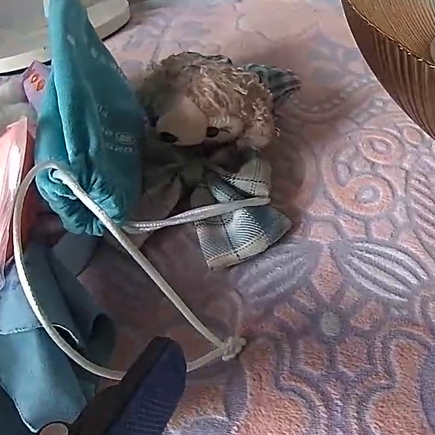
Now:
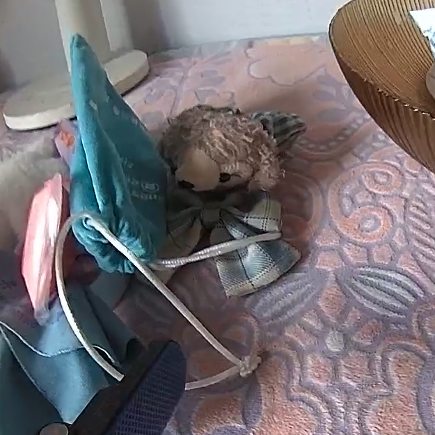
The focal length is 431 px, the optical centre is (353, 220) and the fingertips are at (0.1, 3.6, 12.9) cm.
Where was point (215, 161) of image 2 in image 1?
[203, 112]
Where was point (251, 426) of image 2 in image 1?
[235, 419]
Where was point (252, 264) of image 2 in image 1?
[238, 231]
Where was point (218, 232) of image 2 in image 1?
[200, 194]
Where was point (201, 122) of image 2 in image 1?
[190, 68]
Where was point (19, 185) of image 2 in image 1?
out of view
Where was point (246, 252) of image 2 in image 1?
[231, 218]
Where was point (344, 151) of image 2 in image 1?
[340, 115]
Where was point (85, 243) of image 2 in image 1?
[50, 198]
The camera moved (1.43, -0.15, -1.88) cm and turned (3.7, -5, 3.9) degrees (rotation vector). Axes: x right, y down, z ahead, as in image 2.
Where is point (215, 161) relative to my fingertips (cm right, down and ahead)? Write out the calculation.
In image 1: (203, 112)
Lens distortion: too large to triangulate
Estimated depth ≈ 18.1 cm
Right of the camera ≈ -6.1 cm
Down from the camera ≈ -2.6 cm
Offset = (right, down, depth) − fingertips = (-6.1, -2.6, 18.1) − (0.1, 3.6, 12.9) = (-6.2, -6.2, 5.2) cm
Between the fingers? no
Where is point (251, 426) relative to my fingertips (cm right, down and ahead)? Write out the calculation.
In image 1: (235, 419)
Lens distortion: significant, but it mostly cancels in the depth
Corrected for the turn = (235, 419) rotated by (-3.7, 5, -3.9) degrees = (286, 456)
Disparity in x = 286 − 251 = 35 px
Pixels from centre = 286 − 353 = -67 px
Depth = (focal length × move right − pixels from centre × move ahead) / disparity = (431 × 1.43 − (-67) × (-1.88)) / 35 = (616.33 − 125.96) / 35 = 490.37 / 35 = 14.0 cm
Right of the camera ≈ -3.7 cm
Down from the camera ≈ 7.4 cm
Offset = (right, down, depth) − fingertips = (-3.7, 7.4, 14.0) − (0.1, 3.6, 12.9) = (-3.8, 3.8, 1.1) cm
Between the fingers? no
